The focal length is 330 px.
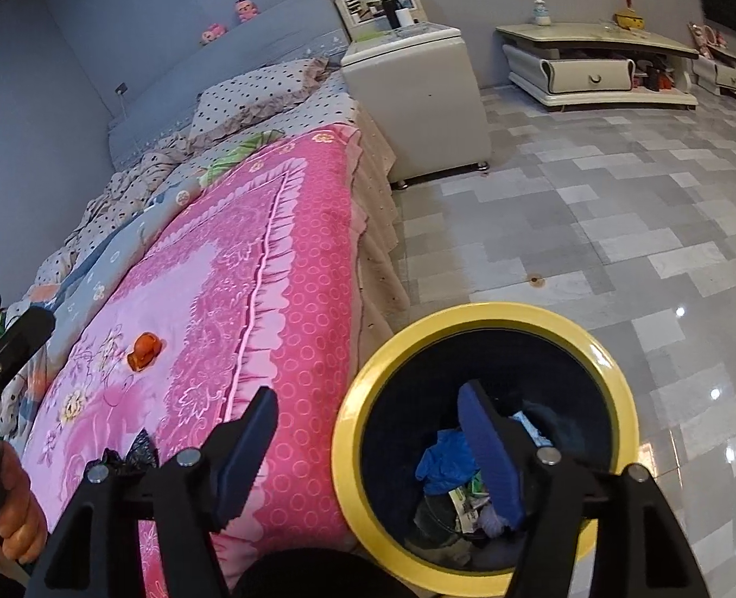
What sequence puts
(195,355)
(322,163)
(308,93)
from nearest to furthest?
1. (195,355)
2. (322,163)
3. (308,93)

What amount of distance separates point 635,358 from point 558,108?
1.552 m

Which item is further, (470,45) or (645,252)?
(470,45)

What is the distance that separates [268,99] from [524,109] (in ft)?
4.526

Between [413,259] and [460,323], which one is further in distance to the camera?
[413,259]

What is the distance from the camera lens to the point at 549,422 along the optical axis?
0.360 meters

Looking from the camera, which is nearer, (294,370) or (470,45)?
(294,370)

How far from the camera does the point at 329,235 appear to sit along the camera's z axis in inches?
17.70

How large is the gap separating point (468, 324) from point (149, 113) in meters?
2.579

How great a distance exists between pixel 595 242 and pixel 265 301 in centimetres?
96.6

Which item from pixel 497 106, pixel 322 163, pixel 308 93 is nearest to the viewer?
pixel 322 163

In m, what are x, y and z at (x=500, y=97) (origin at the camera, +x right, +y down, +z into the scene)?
(0.842, -1.288, 1.723)

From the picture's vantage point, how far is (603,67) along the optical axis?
1.123m

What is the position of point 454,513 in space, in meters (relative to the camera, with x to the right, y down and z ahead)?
(0.127, 0.315, 0.406)

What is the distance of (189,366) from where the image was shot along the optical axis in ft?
1.154

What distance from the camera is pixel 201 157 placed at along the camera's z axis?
1423mm

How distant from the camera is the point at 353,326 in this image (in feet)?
1.318

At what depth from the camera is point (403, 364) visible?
1.076ft

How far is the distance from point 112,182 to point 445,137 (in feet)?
6.422

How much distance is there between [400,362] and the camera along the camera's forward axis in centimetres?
32.5

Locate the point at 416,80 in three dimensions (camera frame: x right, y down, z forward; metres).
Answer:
(0.170, -0.769, 0.984)

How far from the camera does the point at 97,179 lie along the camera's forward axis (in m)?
1.793

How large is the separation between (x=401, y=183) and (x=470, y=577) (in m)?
1.345
